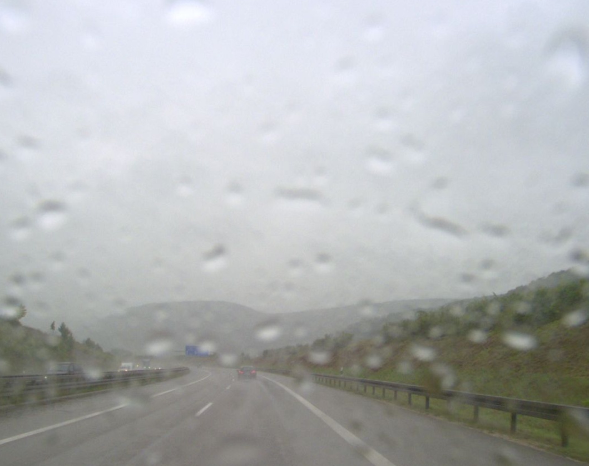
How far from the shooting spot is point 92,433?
11.6 metres

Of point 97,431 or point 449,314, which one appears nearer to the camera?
point 97,431

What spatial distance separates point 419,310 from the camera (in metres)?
47.9

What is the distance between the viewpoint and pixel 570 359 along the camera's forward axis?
18.8 metres

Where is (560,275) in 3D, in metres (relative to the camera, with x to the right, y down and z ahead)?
(12.50, 2.15, 26.67)

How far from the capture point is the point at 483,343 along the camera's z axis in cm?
2898

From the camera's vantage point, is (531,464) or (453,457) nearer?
(531,464)

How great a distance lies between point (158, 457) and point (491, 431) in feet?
24.0

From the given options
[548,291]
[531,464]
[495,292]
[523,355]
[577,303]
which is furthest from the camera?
[495,292]

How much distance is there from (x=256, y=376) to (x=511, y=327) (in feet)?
83.2

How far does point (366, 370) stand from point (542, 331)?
78.8 ft

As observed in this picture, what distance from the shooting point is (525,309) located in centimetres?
2822

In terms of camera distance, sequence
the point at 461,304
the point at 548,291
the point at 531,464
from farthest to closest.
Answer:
the point at 461,304 → the point at 548,291 → the point at 531,464

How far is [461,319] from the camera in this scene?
37.1 meters

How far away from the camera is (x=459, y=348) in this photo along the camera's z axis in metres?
31.9

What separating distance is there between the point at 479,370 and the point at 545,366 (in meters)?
4.99

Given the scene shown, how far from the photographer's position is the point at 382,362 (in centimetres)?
4548

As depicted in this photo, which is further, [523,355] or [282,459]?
[523,355]

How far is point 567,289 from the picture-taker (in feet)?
86.2

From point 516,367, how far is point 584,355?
3.36m

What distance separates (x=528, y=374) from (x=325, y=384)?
66.4ft

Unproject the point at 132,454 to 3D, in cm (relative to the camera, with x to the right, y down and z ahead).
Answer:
(-285, 376, 873)

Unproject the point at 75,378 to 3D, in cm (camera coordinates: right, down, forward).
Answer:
(-1361, 869, 3159)
